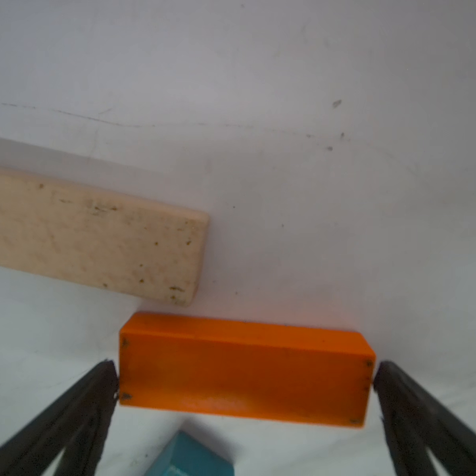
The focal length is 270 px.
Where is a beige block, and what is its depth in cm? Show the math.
Location: (12, 219)
Endpoints: (53, 277), (73, 183)
Span in the image = sqrt((73 - 53)^2 + (277 - 183)^2) = 96 px
Actual span ≈ 3.1 cm
Distance from the camera = focal length * actual span / span in the image = 270 * 3.1 / 96 = 8.7 cm
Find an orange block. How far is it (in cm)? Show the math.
Location: (195, 364)
Endpoints: (119, 357), (371, 381)
Span in the image = sqrt((371 - 119)^2 + (381 - 357)^2) = 253 px
Actual span ≈ 8.8 cm
Distance from the camera = focal length * actual span / span in the image = 270 * 8.8 / 253 = 9.4 cm
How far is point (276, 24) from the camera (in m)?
0.087
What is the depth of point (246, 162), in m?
0.094
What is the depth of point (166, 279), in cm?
8.9
